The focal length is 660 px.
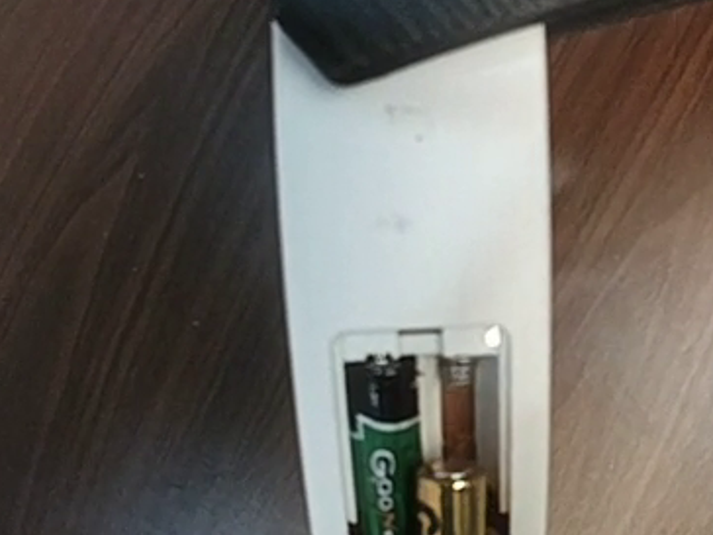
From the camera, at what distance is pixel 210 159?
23.4 cm

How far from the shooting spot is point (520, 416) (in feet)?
0.281

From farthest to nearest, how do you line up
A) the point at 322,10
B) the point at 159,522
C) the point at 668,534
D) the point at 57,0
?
the point at 57,0 → the point at 159,522 → the point at 668,534 → the point at 322,10

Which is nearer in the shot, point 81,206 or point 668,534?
point 668,534

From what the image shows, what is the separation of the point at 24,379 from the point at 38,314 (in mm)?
27

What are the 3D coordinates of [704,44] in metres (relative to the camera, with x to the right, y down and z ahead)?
(0.123, -0.081, 0.204)

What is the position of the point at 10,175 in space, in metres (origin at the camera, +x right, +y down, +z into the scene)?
(-0.146, -0.037, 0.251)

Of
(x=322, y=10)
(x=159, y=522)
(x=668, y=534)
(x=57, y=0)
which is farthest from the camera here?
(x=57, y=0)

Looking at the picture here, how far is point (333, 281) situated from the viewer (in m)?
0.084

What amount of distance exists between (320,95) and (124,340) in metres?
0.182

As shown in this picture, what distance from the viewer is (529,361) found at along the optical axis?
0.084 metres

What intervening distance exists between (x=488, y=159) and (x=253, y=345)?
160 millimetres

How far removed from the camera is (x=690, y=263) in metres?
0.200

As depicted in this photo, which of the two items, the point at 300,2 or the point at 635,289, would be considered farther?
the point at 635,289

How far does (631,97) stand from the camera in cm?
20.8

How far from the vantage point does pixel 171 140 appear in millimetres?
237

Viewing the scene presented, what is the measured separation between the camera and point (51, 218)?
0.805ft

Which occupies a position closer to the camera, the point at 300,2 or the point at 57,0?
the point at 300,2

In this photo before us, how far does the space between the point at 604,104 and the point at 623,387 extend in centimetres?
9.6

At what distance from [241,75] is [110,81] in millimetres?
57

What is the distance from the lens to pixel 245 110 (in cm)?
23.3

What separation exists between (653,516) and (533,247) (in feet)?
0.534

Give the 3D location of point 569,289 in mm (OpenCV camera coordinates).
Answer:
(69, 7, 207)
